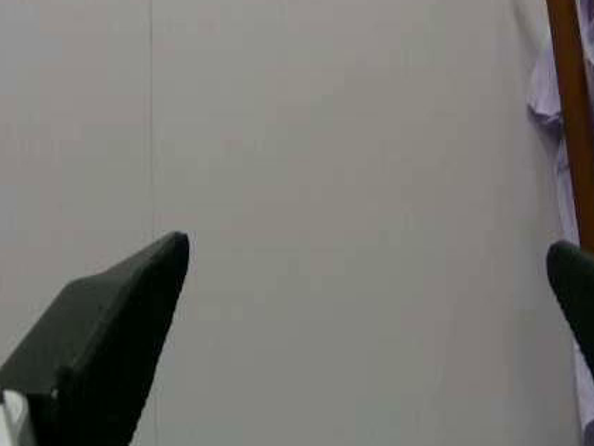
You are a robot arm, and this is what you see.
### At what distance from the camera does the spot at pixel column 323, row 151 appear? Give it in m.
0.686 metres.

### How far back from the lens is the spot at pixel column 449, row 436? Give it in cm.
67.4 centimetres.

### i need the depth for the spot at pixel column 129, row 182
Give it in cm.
57.8 centimetres.

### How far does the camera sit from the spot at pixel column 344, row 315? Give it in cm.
65.2 centimetres.

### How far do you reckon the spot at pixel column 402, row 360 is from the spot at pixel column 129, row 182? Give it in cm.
42.2 centimetres.

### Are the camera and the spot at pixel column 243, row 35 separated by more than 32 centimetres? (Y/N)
Y.

